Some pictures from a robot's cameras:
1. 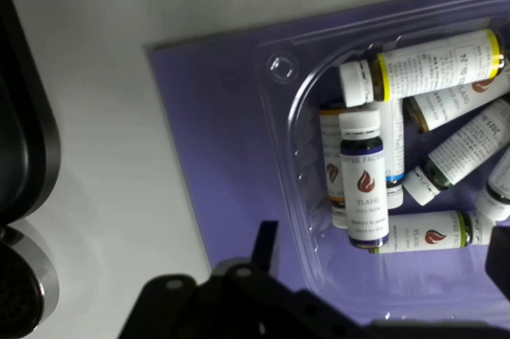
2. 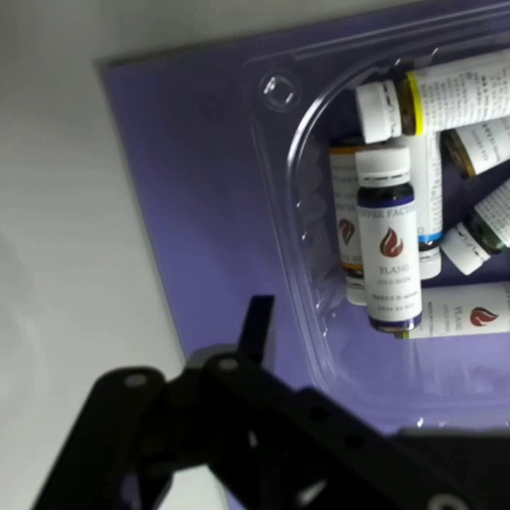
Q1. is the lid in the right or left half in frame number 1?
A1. Right.

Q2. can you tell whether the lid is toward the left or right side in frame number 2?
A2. Right.

